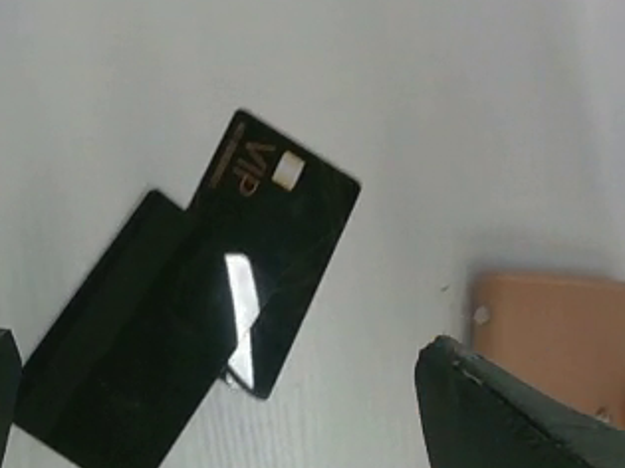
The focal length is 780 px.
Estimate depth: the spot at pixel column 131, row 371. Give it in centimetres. Roughly 23.7 cm.
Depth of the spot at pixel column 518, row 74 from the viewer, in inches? Roughly 12.5 in.
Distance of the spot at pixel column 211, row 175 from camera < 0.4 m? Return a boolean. True
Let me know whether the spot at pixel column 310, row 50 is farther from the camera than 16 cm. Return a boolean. True
